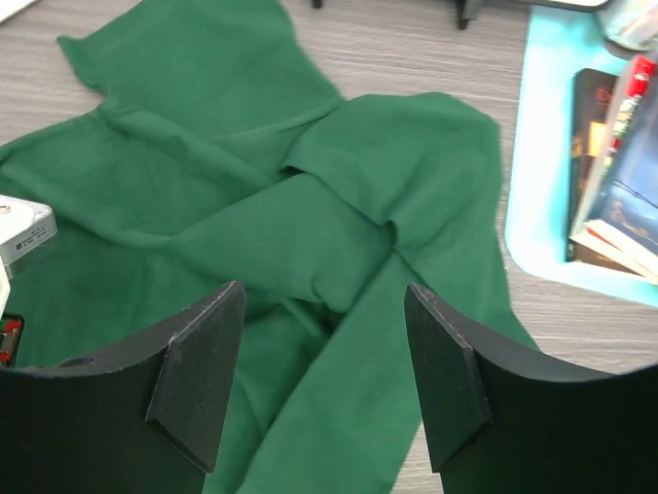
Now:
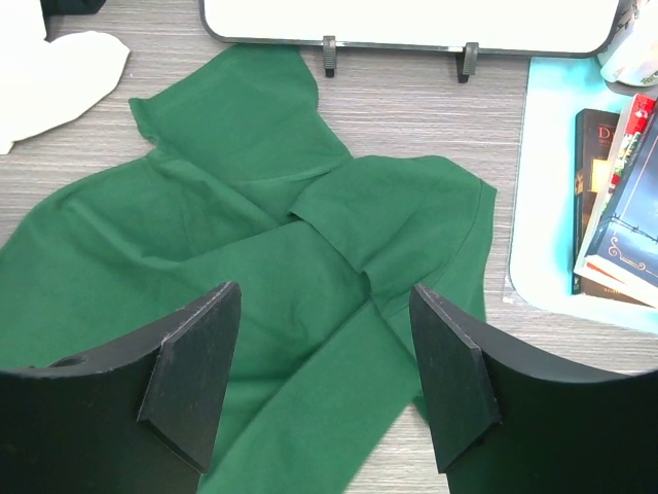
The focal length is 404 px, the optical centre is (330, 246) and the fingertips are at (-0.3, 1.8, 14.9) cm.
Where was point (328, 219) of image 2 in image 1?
[335, 169]
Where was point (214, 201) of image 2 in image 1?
[191, 159]
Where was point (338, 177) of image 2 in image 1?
[337, 121]
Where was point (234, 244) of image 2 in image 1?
[230, 208]
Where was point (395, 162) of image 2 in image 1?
[398, 100]
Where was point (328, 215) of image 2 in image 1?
[334, 164]
